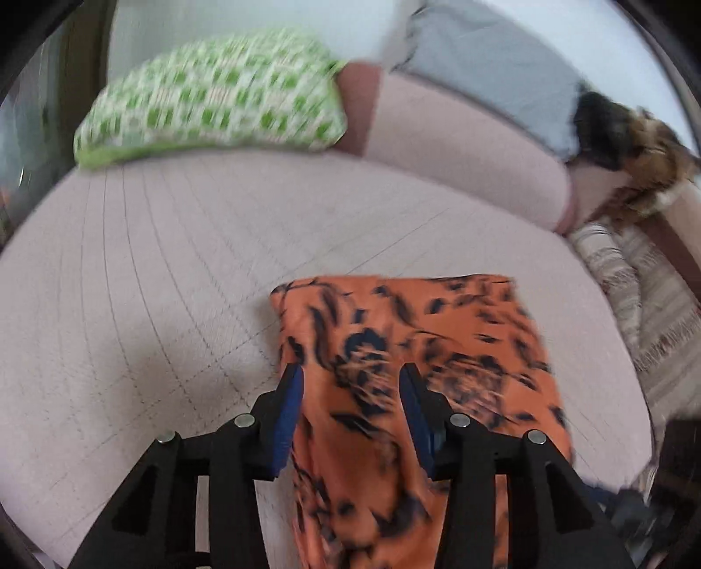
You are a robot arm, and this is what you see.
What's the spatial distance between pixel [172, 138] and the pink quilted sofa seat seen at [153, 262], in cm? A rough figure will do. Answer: about 26 cm
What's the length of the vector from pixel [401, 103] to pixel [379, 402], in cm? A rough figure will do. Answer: about 59 cm
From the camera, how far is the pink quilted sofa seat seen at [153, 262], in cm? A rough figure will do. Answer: about 21 cm
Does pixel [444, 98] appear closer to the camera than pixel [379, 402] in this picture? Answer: nope
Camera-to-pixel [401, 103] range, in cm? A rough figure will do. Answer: about 46 cm
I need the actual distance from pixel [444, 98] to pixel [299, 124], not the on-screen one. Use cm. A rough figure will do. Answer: about 38 cm
